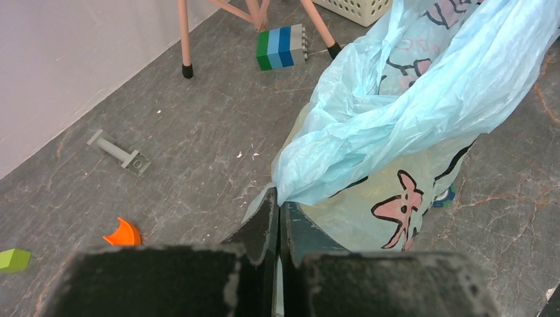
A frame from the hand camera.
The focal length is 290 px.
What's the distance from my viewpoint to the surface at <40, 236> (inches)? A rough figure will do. 17 in
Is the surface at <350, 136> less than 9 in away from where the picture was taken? Yes
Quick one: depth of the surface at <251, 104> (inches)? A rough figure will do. 18 in
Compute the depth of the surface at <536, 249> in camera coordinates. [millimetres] 263 mm
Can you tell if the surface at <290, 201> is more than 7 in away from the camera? No
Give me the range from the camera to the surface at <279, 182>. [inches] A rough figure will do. 5 in
